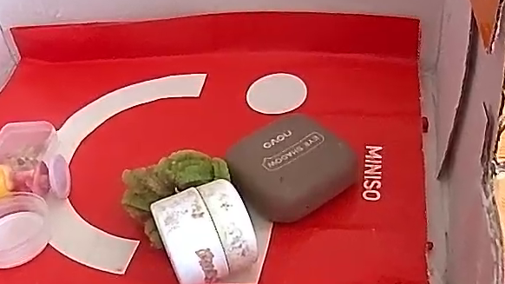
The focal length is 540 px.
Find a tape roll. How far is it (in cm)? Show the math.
Position in the image: (191, 241)
Edge pixels: (173, 195), (208, 283)
Size in the image = √((208 - 173)² + (283 - 195)²) = 95 px
Physical size ≈ 3.4 cm
Distance from the camera = focal length · physical size / size in the image = 540 · 3.4 / 95 = 19.3 cm
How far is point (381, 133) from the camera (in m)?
0.244
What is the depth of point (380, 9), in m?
0.258
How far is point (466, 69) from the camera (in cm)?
18.1
